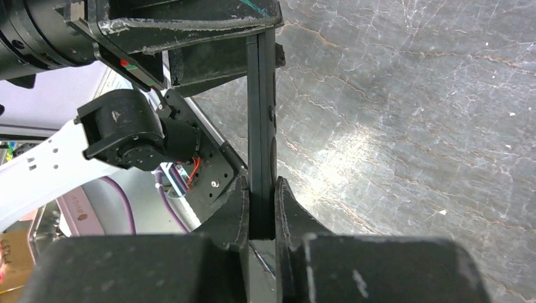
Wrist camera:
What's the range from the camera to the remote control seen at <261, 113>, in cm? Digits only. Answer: 12.6
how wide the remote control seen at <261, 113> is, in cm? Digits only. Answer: 1.2
